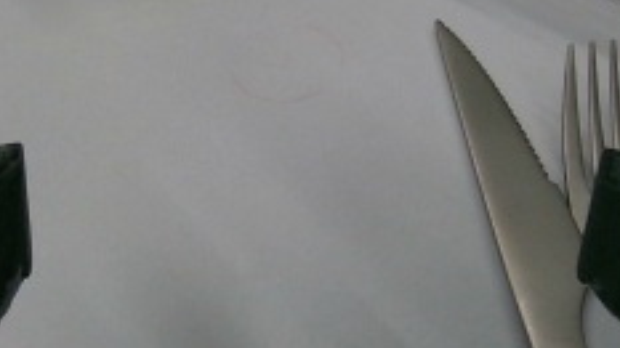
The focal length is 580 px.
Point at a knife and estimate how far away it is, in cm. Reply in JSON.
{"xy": [528, 213], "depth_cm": 15.3}
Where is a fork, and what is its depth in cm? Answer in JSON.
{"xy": [578, 163], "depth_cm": 16.0}
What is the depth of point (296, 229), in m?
0.16
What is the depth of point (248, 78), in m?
0.20
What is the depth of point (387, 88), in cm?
19.1
